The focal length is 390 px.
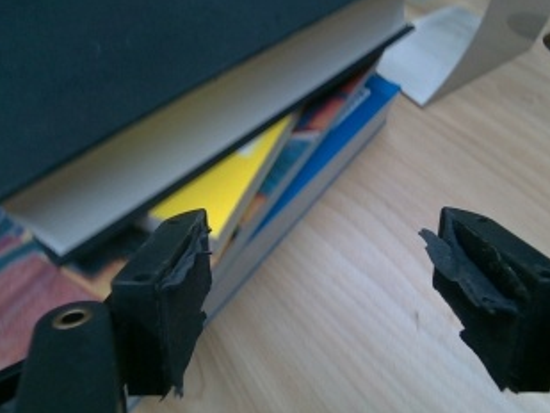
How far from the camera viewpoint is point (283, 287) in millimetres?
200

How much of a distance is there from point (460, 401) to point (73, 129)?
186mm

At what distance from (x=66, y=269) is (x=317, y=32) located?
142 millimetres

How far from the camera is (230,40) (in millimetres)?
140

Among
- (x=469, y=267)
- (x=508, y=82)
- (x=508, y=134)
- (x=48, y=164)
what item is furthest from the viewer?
(x=508, y=82)

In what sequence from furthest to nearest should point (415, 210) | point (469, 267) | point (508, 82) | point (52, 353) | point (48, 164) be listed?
point (508, 82), point (415, 210), point (48, 164), point (469, 267), point (52, 353)

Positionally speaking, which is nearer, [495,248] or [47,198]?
[495,248]

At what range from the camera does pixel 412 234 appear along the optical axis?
21.7 cm

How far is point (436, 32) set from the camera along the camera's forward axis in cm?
32.9

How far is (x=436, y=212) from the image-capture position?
0.226 metres

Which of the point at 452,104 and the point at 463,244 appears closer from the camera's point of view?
the point at 463,244

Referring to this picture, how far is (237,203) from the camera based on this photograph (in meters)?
0.146

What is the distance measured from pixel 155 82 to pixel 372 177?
0.504ft

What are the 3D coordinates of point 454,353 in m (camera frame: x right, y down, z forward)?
(0.085, 0.070, 0.180)

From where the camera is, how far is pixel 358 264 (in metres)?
0.207

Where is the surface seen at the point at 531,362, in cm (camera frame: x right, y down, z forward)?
(4.7, 2.9, 6.9)

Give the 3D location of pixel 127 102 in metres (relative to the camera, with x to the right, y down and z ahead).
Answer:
(-0.046, -0.032, 0.121)

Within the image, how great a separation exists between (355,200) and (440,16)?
0.228 meters

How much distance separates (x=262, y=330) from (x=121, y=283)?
5.12 inches

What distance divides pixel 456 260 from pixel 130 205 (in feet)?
0.362

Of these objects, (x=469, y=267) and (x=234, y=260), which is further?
(x=234, y=260)

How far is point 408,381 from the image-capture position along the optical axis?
0.567 ft

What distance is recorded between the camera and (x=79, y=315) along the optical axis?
6.7 centimetres
